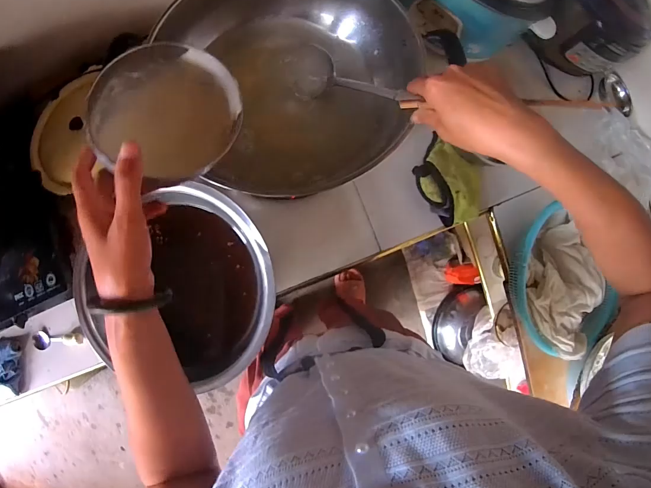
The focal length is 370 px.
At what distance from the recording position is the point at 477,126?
0.271 metres

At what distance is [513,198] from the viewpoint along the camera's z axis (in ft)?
2.051

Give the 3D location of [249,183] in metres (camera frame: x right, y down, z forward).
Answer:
(-0.099, -0.080, 0.468)

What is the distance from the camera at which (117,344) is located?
23.9cm

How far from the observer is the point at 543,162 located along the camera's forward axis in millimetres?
244

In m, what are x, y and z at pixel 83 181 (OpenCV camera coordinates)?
(-0.192, -0.054, 0.242)

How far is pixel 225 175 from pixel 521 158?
1.144 feet

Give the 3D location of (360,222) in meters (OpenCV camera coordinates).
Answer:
(0.058, -0.036, 0.600)

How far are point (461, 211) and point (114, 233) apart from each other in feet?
1.703

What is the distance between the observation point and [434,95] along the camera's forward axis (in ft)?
0.967

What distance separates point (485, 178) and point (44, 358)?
2.929 feet

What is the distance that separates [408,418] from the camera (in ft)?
0.749

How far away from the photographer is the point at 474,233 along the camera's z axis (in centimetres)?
106.2

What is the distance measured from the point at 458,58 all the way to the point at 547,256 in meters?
0.389

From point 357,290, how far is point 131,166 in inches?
48.98

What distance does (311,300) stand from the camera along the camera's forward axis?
4.548 ft

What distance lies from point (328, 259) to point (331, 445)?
1.239 ft

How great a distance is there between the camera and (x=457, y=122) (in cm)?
28.5
